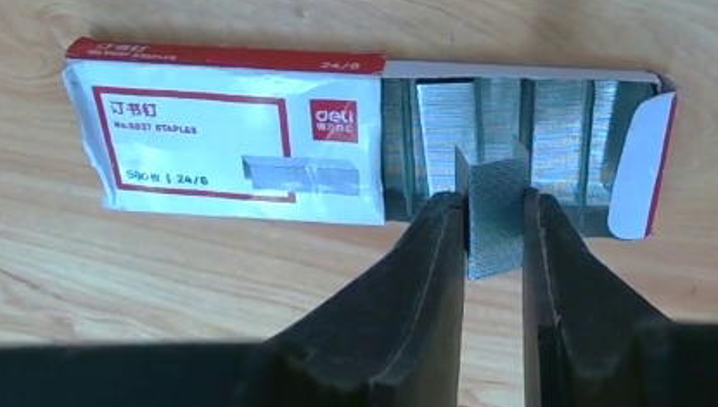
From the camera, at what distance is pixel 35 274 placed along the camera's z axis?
0.730 feet

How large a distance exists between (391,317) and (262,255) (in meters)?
0.119

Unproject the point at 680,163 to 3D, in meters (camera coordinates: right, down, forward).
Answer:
(0.074, -0.009, 0.161)

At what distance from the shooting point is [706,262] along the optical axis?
0.575 feet

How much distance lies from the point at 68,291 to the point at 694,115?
17.3 centimetres

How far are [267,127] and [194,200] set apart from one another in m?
0.028

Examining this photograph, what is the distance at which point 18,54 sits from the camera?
18.2 cm

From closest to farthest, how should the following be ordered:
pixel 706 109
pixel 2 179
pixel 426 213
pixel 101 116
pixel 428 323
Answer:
pixel 428 323 → pixel 426 213 → pixel 706 109 → pixel 101 116 → pixel 2 179

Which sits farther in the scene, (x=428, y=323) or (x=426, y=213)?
(x=426, y=213)

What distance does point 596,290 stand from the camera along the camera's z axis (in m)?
0.091

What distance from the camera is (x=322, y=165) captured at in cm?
16.8

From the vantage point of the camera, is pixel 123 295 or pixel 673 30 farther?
pixel 123 295

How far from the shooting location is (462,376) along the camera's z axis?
0.214m

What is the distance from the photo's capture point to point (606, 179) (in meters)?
0.156

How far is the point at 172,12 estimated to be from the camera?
0.167m

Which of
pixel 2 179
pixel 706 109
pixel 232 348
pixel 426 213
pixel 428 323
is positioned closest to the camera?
pixel 232 348

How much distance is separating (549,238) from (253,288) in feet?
0.373

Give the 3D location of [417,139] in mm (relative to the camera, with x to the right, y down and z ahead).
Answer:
(13, -14, 160)

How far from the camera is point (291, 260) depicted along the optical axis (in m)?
0.202

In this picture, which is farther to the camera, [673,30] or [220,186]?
[220,186]

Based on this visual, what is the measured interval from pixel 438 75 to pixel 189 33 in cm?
5.7

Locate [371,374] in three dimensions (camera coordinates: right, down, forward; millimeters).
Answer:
(1, 14, 65)

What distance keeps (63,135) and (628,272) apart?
0.143 m
